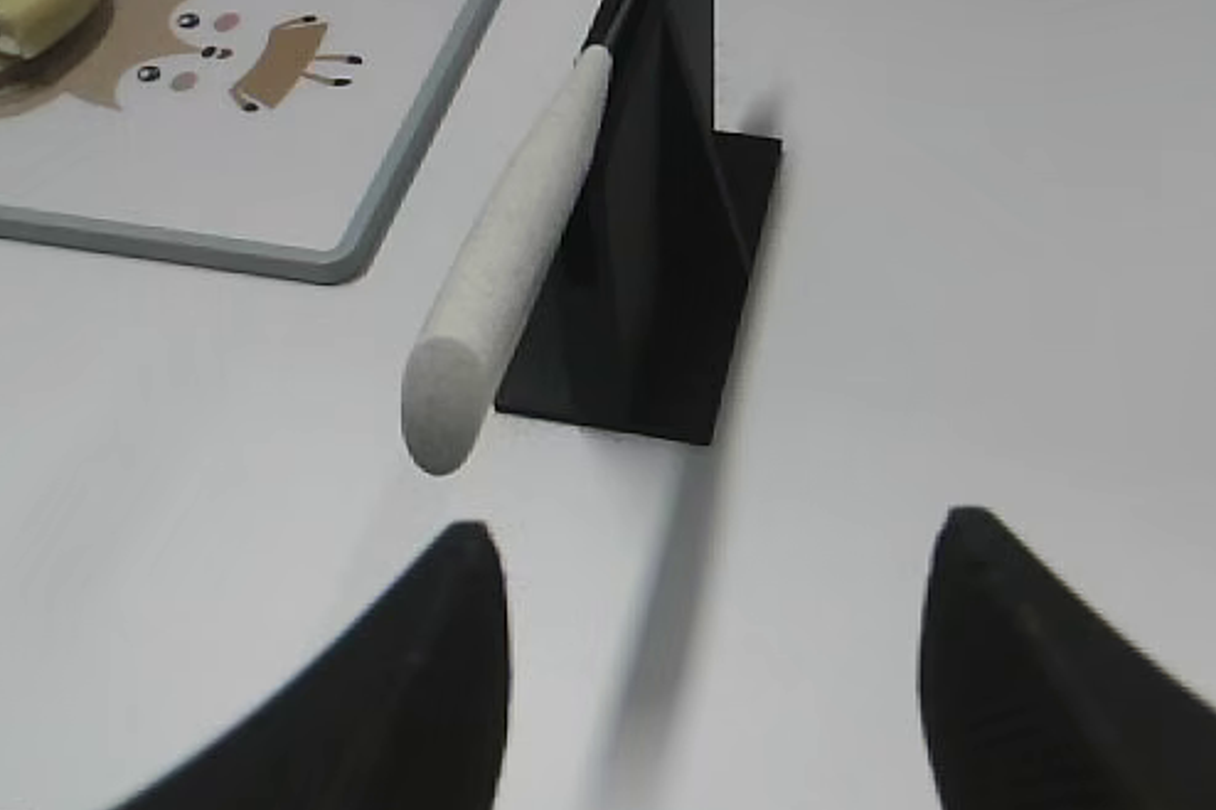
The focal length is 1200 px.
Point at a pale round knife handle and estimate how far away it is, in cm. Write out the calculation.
Pixel: (473, 328)
Edge pixels: (465, 238), (544, 272)
Size in the image = √((544 - 465)² + (272 - 238)²) = 86 px
Real size ≈ 1.9 cm
Distance from the camera = focal length · real size / size in the image = 1200 · 1.9 / 86 = 26.5 cm
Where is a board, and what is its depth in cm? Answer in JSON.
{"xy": [240, 119], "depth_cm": 51.3}
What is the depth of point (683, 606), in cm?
38.0
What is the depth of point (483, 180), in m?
0.499
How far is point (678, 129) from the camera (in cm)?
40.4
